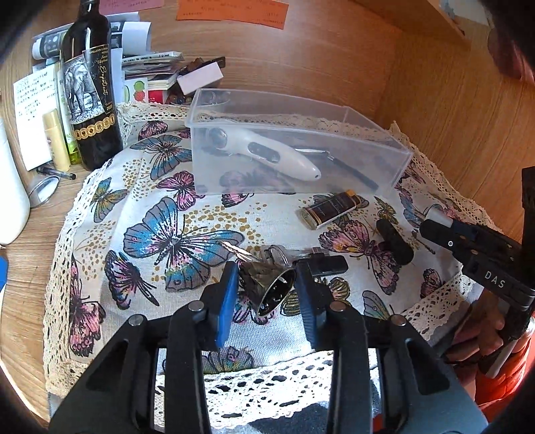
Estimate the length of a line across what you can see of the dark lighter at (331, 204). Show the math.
Physical span ≈ 2.3 cm
Opposite edges: (328, 197), (338, 217)
Span in pixels = √((338 - 328)² + (217 - 197)²) = 22 px
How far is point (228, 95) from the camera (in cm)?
26.2
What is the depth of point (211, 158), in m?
0.161
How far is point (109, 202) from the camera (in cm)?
15.9
